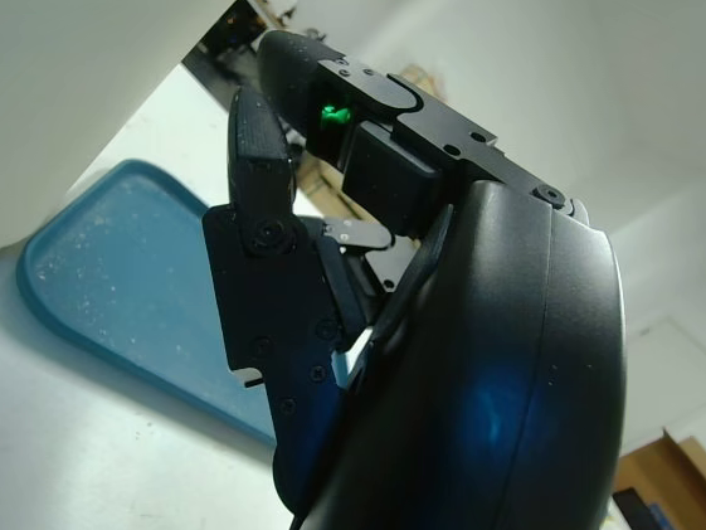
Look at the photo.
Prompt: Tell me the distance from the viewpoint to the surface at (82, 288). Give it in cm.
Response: Approximately 19.1 centimetres.

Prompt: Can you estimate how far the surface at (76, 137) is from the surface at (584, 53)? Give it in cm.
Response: approx 426.6 centimetres

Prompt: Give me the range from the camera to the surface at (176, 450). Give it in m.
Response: Maybe 0.183 metres.

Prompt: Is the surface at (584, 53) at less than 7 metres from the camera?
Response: Yes.

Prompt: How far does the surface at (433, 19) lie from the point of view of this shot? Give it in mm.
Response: I'd estimate 3353 millimetres.

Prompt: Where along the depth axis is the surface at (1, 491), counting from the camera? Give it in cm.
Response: About 12.2 centimetres from the camera.

